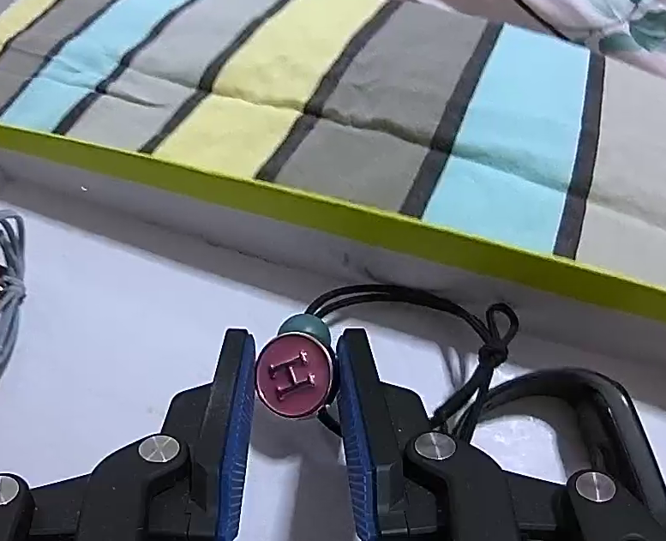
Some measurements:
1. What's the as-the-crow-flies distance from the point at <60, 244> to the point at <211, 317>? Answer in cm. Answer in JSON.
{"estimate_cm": 6.7}
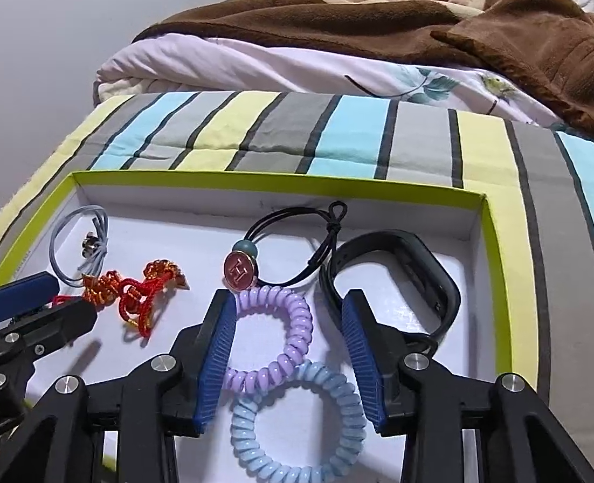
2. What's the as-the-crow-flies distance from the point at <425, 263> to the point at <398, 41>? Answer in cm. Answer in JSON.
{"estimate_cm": 49.6}
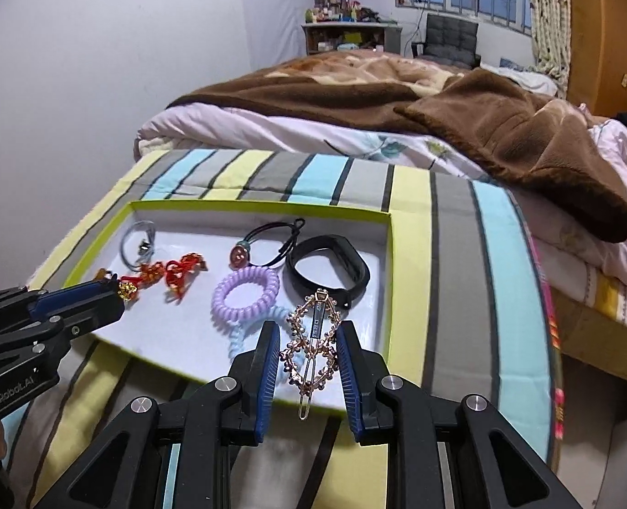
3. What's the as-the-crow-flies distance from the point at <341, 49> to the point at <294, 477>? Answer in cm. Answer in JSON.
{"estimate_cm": 248.8}
